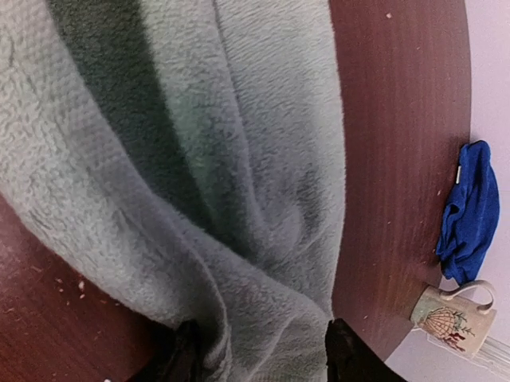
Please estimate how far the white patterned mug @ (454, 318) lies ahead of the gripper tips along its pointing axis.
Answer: 144 mm
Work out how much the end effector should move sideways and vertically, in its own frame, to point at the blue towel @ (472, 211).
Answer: right: 310 mm and down: 67 mm
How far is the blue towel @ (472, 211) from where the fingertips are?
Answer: 381 mm
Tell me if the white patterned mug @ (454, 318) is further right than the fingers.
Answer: yep
